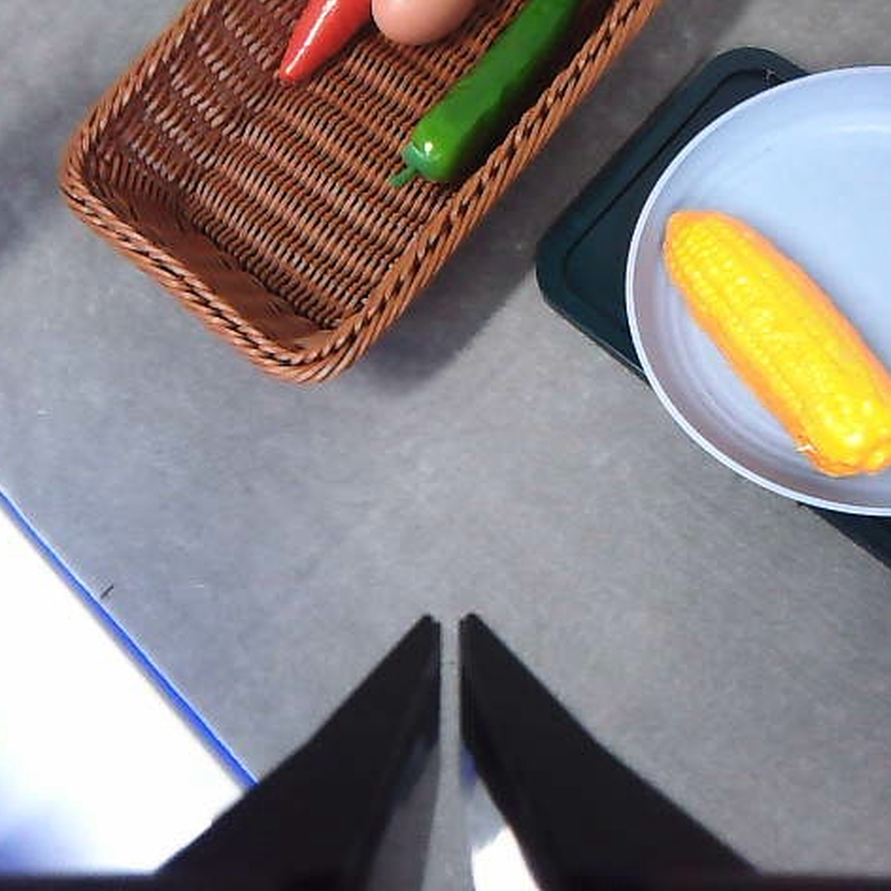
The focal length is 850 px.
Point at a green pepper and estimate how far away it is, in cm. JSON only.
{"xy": [461, 125], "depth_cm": 39.7}
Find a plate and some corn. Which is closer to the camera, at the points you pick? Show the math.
Plate: pixel (886, 174), depth ≈ 38.6 cm
Corn: pixel (814, 372), depth ≈ 32.9 cm
Comparison: 32.9 < 38.6
Closer to the camera: corn
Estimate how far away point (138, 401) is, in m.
0.449
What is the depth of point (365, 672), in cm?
38.8
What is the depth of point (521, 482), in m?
0.395
